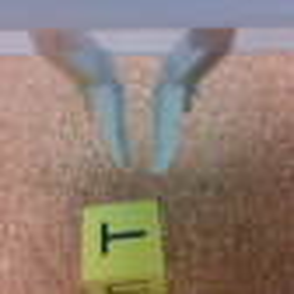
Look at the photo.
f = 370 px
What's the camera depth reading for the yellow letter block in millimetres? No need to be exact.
Approximately 158 mm.
